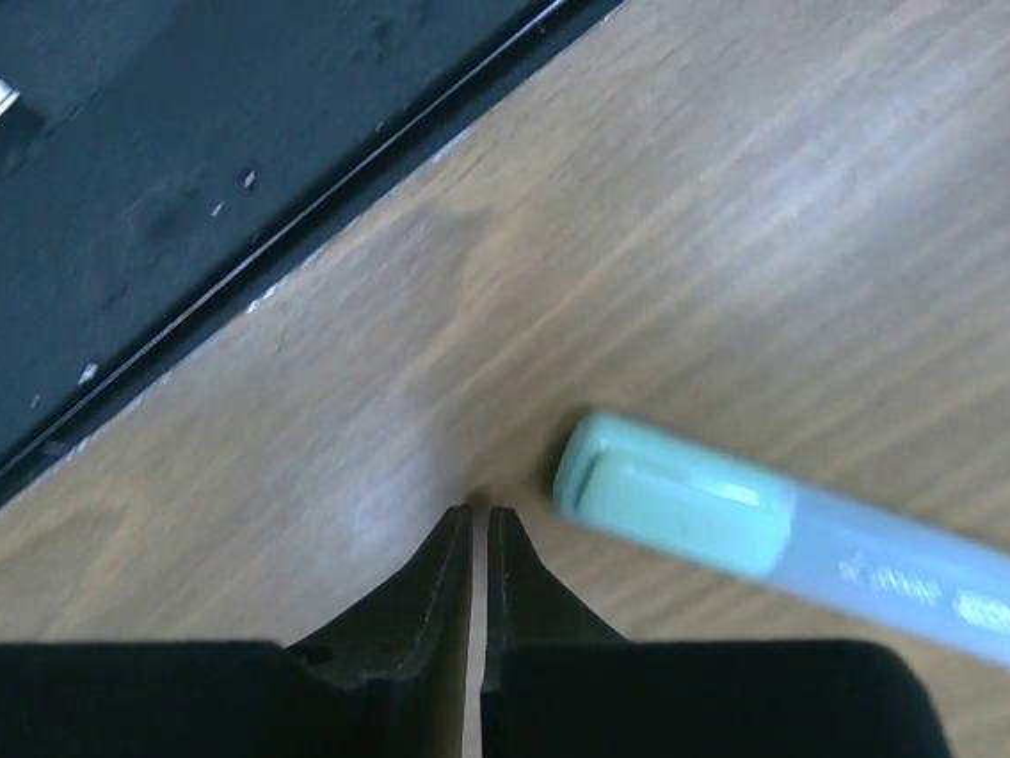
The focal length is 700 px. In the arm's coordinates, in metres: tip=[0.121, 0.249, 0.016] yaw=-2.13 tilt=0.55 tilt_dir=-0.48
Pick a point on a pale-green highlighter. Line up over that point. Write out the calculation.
Pale-green highlighter: pixel (781, 534)
Going straight down, the gripper lands at: (482, 508)
Offset right in the picture ≈ 0.060 m
Offset up in the picture ≈ 0.002 m
Picture right, in the arm's axes = (cos(yaw), sin(yaw)) = (cos(-2.13), sin(-2.13)) = (-0.531, -0.848)
Picture up, in the arm's axes = (-sin(yaw), cos(yaw)) = (0.848, -0.531)
Move = offset right × picture right + offset up × picture up = 0.060 × (-0.531, -0.848) + 0.002 × (0.848, -0.531) = (-0.030, -0.052) m
New position = tip + move = (0.121, 0.249) + (-0.030, -0.052) = (0.091, 0.197) m
Distance to move = √((-0.030)² + (-0.052)²) = 0.060 m
Already lined up (within 0.02 m)? 0.060 ≥ 0.02, so no
